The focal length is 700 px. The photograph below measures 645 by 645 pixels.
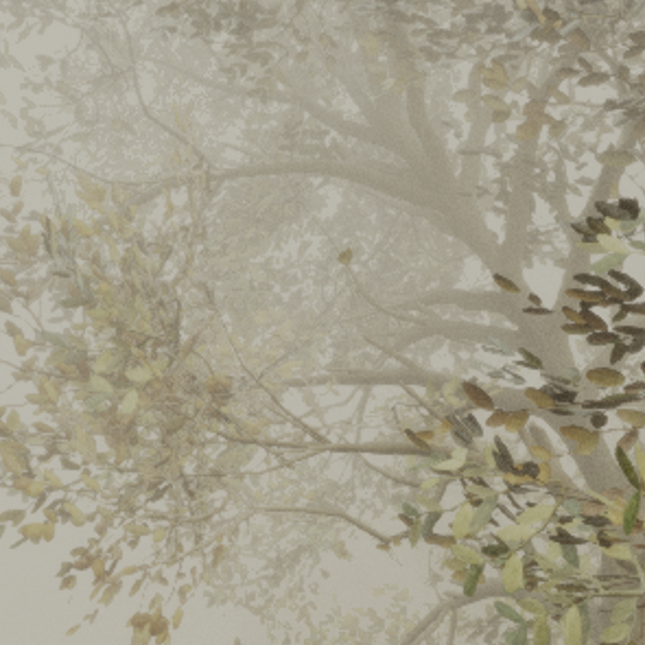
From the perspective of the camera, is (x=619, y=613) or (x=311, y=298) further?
(x=311, y=298)

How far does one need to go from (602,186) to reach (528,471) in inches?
175

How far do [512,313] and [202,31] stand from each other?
185 inches

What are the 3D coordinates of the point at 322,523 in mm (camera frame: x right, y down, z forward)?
(-19, 3204, 12034)

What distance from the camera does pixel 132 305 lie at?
15.5 feet

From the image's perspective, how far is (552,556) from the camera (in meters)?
3.98

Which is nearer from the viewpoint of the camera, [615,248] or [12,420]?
[615,248]

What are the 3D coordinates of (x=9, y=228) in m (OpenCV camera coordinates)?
(-3.67, -1.14, 8.03)

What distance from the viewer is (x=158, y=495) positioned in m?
5.15

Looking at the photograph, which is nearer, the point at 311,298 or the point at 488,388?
the point at 488,388

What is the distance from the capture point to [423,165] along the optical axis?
28.6ft

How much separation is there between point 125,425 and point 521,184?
5.00 meters

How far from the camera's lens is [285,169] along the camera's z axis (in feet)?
28.0

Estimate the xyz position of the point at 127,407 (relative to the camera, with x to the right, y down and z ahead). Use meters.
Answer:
(-1.27, 0.52, 4.61)

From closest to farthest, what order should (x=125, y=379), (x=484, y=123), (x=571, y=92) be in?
(x=125, y=379), (x=484, y=123), (x=571, y=92)

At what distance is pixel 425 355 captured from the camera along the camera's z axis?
46.9 feet

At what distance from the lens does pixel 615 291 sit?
3.11m

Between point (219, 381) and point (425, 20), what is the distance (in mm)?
3606

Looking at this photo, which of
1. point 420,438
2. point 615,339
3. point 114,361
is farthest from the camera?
point 114,361

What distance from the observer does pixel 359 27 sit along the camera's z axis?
8793 mm

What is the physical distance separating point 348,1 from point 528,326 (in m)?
4.32

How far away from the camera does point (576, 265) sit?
7491 mm

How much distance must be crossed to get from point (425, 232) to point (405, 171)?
3119mm
